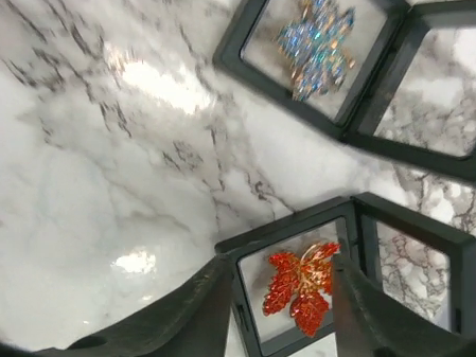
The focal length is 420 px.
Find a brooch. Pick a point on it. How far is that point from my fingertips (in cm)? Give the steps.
Where the fingertips would meet: pixel (280, 263), depth ~ 14.9 cm
Brooch: pixel (310, 41), depth ~ 15.9 cm
Ahead = object depth - fingertip depth = 15.9 - 14.9 = 1.0 cm
Right of the fingertips ~ 1.1 cm
Down from the fingertips ~ -8.4 cm
Straight-line distance = sqrt(ahead**2 + right**2 + down**2) = sqrt(1.0**2 + 1.1**2 + (-8.4)**2) = 8.5 cm
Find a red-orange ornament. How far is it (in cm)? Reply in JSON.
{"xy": [305, 275], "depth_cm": 19.4}
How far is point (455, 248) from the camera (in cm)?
15.1
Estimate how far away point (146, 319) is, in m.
0.089
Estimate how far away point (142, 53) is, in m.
0.147
